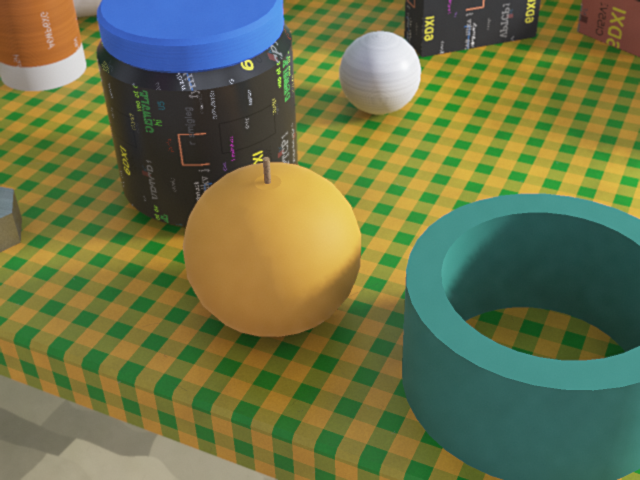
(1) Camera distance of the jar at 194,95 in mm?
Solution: 368
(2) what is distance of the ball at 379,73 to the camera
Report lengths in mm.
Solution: 462
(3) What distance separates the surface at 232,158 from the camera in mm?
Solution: 390
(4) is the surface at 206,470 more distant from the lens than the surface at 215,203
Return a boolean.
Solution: True
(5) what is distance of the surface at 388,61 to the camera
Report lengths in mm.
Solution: 462
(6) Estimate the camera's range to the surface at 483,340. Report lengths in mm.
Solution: 290
